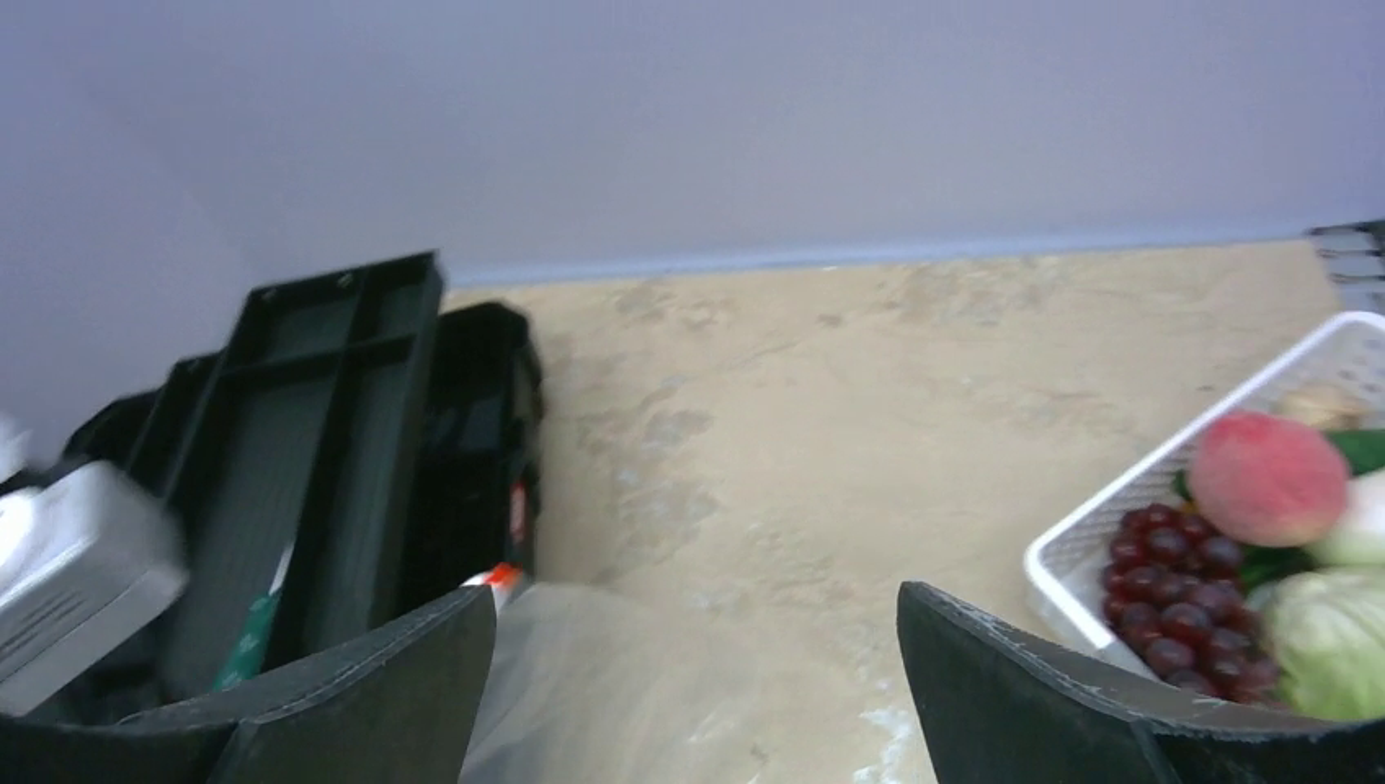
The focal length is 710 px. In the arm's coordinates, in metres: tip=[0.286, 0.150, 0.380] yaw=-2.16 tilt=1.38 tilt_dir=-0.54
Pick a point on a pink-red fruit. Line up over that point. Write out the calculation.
Pink-red fruit: pixel (1266, 472)
Spot straight below the gripper: below the picture
Error right in the picture ≈ 0.255 m
Error up in the picture ≈ 0.137 m
Picture right, in the arm's axes = (cos(yaw), sin(yaw)) = (cos(-2.16), sin(-2.16)) = (-0.556, -0.831)
Picture up, in the arm's axes = (-sin(yaw), cos(yaw)) = (0.831, -0.556)
Move = error right × picture right + error up × picture up = 0.255 × (-0.556, -0.831) + 0.137 × (0.831, -0.556) = (-0.028, -0.288) m
Goal = tip + move = (0.286, 0.150) + (-0.028, -0.288) = (0.258, -0.138) m
Length of the move = √((-0.028)² + (-0.288)²) = 0.289 m
Lined up before moving (within 0.02 m)? 0.289 ≥ 0.02, so no
